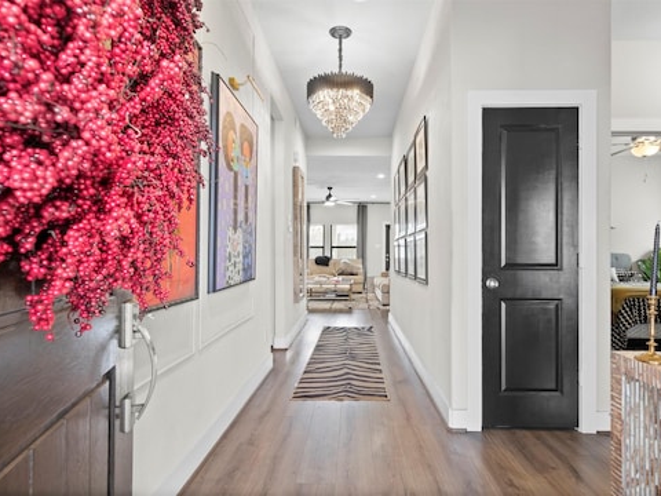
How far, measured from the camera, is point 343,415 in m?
2.98

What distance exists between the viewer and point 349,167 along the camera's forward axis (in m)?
8.21

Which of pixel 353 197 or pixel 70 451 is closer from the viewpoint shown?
pixel 70 451

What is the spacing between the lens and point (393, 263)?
6.81 m

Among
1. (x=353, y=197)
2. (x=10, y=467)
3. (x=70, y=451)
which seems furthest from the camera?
(x=353, y=197)

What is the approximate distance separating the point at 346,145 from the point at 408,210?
2477 millimetres

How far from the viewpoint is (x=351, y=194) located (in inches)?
484

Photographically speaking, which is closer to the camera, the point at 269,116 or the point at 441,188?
the point at 441,188

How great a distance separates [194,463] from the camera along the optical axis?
7.32ft

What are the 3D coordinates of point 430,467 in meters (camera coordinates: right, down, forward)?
(0.52, 1.13, 2.26)

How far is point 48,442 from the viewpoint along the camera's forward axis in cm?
70

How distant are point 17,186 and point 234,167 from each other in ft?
7.99

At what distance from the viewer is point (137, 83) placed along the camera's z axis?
2.39 feet

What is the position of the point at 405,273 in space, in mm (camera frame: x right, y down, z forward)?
(903, 304, 5256)

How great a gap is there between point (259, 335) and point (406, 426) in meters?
1.51

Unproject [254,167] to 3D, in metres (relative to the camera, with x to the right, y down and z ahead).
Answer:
(-0.58, -0.62, 3.42)

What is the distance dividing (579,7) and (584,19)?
0.09 meters

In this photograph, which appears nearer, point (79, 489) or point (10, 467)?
point (10, 467)

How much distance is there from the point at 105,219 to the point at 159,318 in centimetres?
132

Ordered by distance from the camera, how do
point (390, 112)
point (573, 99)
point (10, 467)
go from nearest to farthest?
point (10, 467) → point (573, 99) → point (390, 112)

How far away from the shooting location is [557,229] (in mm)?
2777

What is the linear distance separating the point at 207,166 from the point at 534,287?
6.91ft

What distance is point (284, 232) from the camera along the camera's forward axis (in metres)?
5.01
